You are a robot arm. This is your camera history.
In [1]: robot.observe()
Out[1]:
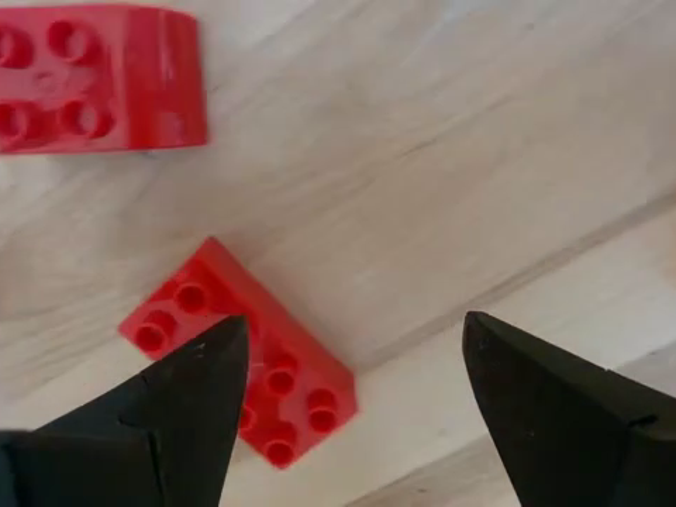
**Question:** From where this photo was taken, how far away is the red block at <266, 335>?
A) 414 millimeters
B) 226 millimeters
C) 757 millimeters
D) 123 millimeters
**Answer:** D

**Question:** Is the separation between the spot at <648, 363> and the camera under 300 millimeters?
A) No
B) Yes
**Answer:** B

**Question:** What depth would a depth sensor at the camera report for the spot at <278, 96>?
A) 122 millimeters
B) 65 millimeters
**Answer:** A

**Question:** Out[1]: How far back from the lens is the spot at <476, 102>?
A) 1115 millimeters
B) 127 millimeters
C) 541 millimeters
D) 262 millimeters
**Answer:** B

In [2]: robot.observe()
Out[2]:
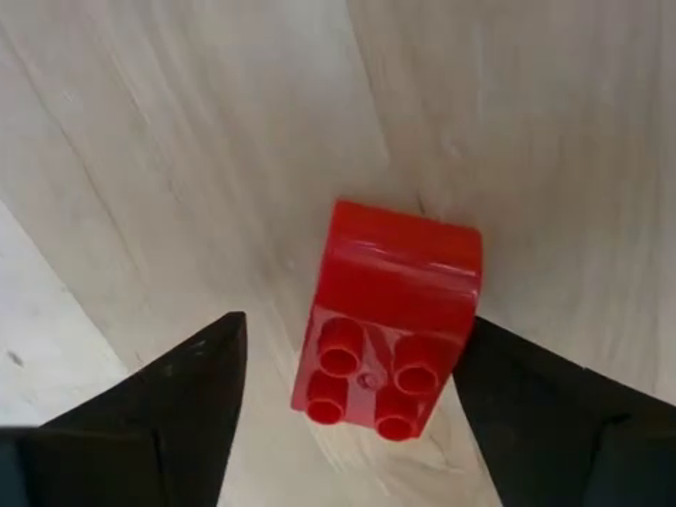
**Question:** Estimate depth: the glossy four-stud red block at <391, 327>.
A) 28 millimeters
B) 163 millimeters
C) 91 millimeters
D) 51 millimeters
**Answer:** C

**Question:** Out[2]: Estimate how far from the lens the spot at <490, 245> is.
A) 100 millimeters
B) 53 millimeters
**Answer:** A

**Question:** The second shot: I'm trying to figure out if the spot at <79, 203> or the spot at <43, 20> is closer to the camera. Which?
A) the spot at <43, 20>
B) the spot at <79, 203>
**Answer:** A

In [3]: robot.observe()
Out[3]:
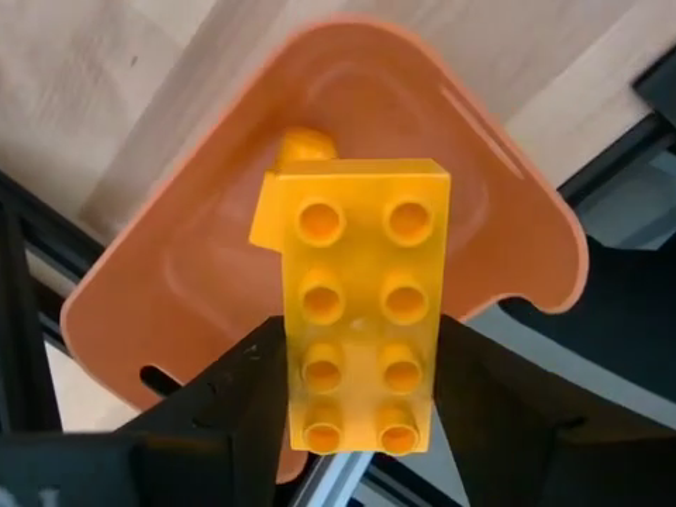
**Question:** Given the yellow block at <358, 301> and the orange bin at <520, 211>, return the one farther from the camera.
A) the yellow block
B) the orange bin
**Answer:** B

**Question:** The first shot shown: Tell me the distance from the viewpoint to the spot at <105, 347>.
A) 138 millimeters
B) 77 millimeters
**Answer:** A

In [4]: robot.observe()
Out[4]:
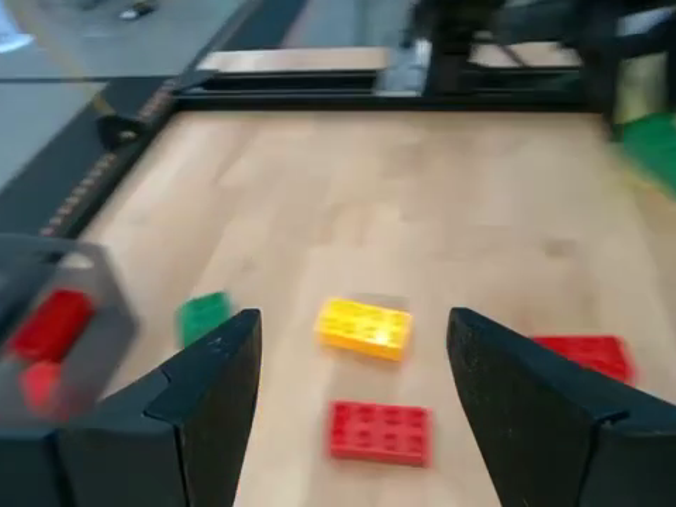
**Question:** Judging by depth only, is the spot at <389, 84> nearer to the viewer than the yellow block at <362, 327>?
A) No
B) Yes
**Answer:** A

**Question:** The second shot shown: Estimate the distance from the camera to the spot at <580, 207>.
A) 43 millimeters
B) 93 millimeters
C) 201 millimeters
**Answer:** B

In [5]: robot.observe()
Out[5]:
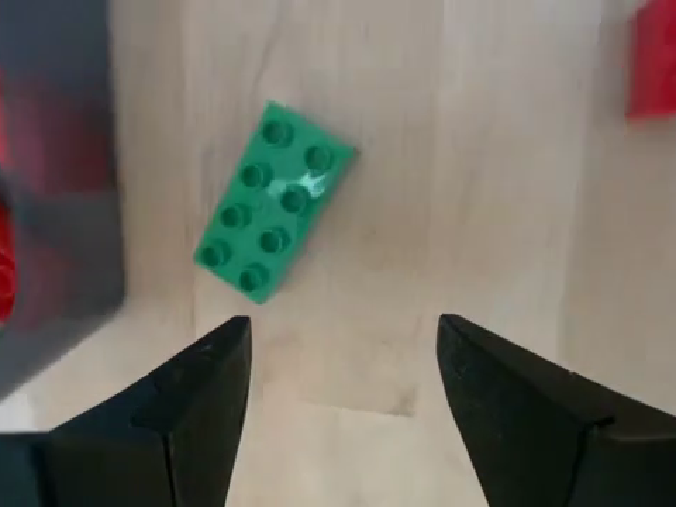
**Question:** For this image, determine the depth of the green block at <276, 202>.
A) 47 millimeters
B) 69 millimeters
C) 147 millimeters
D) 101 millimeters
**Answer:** C

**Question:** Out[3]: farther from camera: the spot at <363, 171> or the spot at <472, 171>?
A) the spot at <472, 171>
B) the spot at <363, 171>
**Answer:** A

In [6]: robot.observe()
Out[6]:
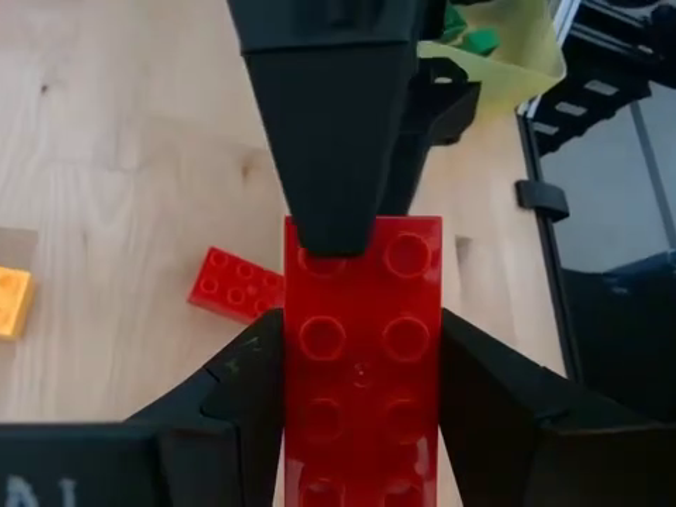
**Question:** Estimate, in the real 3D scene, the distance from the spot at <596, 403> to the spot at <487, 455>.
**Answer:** 19 millimeters

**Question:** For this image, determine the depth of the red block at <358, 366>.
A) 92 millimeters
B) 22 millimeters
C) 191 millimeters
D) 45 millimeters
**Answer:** A

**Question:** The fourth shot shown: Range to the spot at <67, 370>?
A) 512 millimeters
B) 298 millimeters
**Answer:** B

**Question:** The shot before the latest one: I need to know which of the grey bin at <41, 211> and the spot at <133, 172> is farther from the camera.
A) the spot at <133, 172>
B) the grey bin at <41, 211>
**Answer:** A

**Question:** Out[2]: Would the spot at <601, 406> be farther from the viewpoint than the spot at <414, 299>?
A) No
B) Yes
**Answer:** A

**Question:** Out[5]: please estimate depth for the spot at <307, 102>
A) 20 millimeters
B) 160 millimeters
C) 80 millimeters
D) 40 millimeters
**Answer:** B

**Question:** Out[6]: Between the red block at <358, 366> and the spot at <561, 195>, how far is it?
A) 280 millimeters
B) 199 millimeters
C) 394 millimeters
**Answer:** C

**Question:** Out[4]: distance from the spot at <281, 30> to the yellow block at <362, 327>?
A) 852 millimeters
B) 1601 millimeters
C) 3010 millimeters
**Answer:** C

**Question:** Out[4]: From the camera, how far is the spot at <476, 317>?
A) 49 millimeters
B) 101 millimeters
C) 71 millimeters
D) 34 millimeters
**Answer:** B

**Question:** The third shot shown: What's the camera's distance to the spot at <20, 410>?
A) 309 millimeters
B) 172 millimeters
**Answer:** B

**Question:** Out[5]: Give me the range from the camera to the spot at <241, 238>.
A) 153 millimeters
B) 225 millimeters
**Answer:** A

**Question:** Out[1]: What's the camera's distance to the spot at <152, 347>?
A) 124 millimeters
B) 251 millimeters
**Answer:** A

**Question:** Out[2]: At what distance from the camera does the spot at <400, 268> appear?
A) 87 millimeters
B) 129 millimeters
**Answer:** A

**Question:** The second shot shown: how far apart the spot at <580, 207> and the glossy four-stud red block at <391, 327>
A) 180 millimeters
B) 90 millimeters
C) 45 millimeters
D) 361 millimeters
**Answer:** C

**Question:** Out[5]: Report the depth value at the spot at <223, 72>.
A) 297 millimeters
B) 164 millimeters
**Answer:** B

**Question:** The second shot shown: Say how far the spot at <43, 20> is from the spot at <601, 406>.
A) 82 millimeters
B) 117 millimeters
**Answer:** B

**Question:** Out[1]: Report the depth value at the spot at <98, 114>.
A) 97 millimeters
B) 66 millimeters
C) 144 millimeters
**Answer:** A

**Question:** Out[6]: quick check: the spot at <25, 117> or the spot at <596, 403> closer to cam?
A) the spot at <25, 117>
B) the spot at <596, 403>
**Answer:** B

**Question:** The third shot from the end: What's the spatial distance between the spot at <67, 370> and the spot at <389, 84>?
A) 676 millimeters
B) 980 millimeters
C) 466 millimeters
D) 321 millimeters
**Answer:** C

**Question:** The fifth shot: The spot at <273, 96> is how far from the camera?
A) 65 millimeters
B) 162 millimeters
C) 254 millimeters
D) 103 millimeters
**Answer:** B

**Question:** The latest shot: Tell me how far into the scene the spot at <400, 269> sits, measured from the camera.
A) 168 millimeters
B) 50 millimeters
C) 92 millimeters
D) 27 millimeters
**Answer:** C

